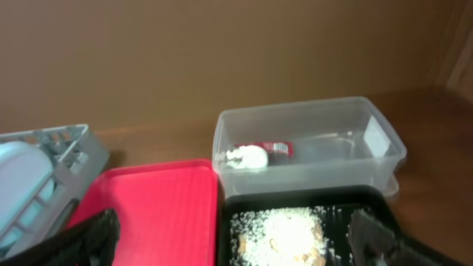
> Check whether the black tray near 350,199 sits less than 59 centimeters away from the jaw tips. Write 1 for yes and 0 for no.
1
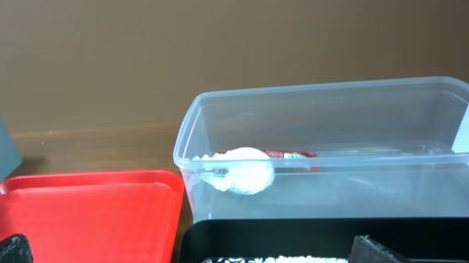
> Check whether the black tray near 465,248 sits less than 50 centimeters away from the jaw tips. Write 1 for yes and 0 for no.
1
